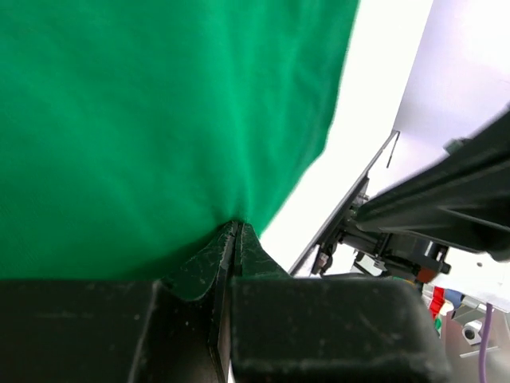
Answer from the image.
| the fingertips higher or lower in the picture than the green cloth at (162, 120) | Lower |
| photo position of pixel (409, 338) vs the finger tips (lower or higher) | Lower |
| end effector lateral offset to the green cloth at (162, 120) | Left by 2.1 centimetres |
